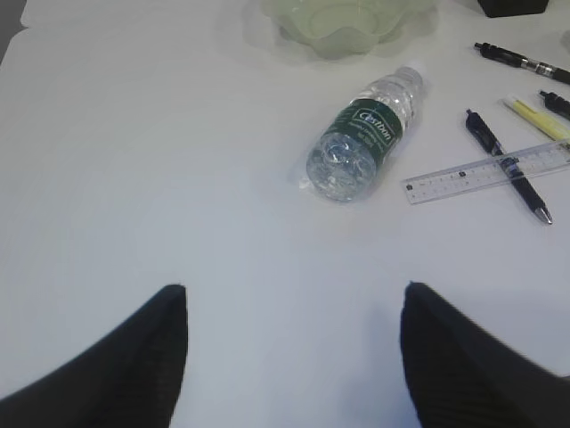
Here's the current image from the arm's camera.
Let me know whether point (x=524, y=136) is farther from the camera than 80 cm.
no
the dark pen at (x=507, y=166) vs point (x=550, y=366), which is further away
the dark pen at (x=507, y=166)
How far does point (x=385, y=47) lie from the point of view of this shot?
55 cm
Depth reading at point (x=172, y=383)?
11 cm
